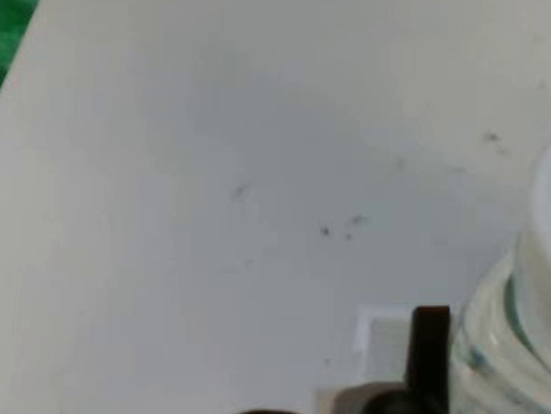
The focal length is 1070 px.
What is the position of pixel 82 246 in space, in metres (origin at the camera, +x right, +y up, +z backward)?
(-0.069, -0.014, -0.400)

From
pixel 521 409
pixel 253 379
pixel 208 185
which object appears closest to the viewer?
pixel 521 409

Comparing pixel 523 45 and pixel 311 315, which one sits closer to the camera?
pixel 311 315

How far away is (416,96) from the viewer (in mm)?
408

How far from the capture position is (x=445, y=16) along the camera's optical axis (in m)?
0.424

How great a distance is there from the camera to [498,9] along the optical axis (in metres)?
0.422

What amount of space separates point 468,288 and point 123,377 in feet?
0.394

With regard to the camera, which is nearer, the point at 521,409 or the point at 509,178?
the point at 521,409

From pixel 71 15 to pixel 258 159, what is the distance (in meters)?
0.110

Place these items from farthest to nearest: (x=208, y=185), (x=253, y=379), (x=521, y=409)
1. (x=208, y=185)
2. (x=253, y=379)
3. (x=521, y=409)

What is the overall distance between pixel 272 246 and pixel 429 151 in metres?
0.068

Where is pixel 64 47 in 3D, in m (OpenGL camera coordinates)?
(-0.084, 0.065, -0.447)

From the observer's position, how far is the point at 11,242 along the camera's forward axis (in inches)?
15.96

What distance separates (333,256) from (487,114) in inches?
3.21

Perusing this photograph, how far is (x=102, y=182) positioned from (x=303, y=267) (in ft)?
0.282

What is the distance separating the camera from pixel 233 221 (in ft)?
1.294

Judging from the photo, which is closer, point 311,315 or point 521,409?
point 521,409

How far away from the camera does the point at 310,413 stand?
354 mm

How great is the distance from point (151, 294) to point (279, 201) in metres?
0.056

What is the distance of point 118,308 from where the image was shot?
1.263 ft

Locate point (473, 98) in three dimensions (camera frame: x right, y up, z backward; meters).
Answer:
(0.075, 0.041, -0.404)

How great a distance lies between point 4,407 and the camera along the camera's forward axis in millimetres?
374

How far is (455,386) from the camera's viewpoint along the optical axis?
15.9cm
